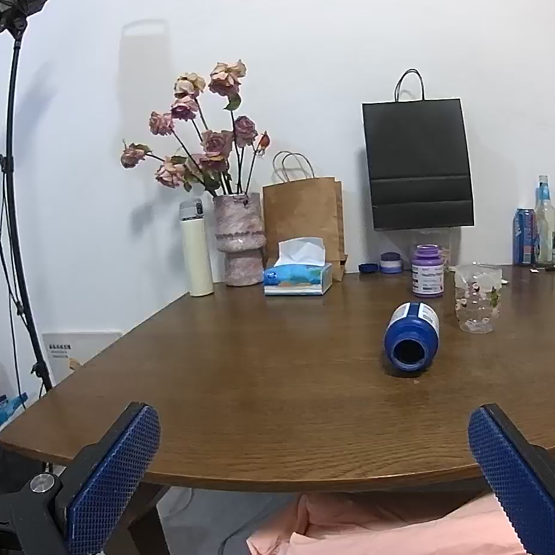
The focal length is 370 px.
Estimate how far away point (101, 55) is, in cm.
88.3
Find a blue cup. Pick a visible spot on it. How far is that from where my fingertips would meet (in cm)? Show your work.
Where the fingertips would meet: pixel (312, 394), depth ≈ 13.1 cm
Blue cup: pixel (410, 336), depth ≈ 38.0 cm
Forward = object depth - fingertip depth = 38.0 - 13.1 = 24.9 cm
Right of the fingertips ≈ 10.4 cm
Down from the fingertips ≈ 0.6 cm
Distance = sqrt(forward^2 + right^2 + down^2) = sqrt(24.9^2 + 10.4^2 + 0.6^2) = 27.0 cm
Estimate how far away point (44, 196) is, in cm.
102.0
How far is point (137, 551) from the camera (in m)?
0.368
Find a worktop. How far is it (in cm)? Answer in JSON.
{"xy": [291, 396], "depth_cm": 38.0}
